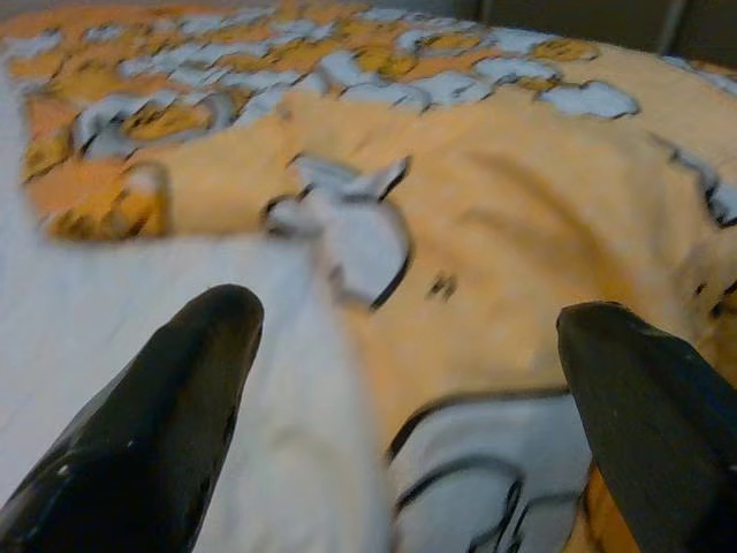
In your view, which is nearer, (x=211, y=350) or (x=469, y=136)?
(x=211, y=350)

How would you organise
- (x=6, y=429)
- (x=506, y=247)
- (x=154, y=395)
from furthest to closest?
(x=506, y=247)
(x=6, y=429)
(x=154, y=395)

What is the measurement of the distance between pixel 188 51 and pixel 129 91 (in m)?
0.222

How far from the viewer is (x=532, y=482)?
0.230 metres

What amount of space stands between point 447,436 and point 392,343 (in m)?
0.056

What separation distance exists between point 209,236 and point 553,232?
229mm

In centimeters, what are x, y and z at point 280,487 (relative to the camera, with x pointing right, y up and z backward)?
(-4.2, -9.7, -21.2)

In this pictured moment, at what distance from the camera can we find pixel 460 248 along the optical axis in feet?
0.954

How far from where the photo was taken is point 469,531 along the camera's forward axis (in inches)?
8.45

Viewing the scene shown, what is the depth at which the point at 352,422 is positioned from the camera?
231mm

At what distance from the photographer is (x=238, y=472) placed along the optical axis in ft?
0.700

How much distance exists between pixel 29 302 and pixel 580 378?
0.311m

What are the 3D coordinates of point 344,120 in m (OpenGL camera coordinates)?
(-0.025, 0.141, -0.425)

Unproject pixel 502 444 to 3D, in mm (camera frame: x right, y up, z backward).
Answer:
(64, -83, -228)

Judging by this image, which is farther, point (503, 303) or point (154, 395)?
point (503, 303)

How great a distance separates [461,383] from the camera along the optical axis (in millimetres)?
243

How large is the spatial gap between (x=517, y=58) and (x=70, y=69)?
645 mm

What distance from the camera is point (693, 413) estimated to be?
63 mm

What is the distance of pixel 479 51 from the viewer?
0.725m

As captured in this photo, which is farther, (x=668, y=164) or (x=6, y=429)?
(x=668, y=164)

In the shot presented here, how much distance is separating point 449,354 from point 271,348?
0.097 meters

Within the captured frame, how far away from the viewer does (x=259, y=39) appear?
31.65 inches

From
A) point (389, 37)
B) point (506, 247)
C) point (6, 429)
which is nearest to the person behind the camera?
point (6, 429)
